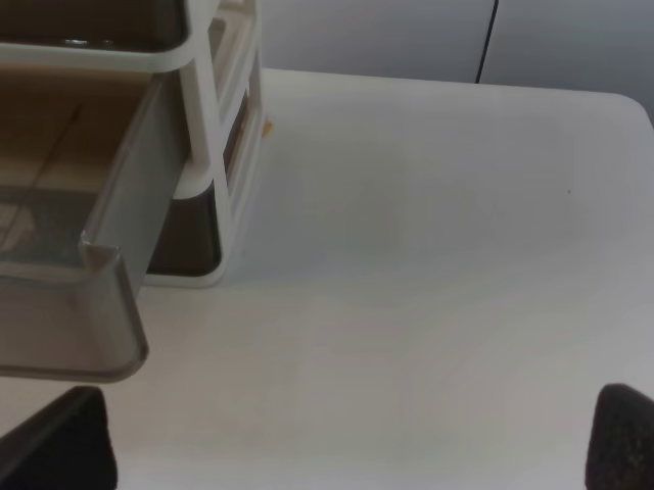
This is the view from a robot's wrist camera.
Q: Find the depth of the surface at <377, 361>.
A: Maybe 41.3 cm.
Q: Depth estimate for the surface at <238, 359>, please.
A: Roughly 40.8 cm.
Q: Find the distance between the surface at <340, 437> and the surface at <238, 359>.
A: About 8.4 cm, straight-line.
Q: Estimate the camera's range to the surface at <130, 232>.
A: Close to 27.6 cm.
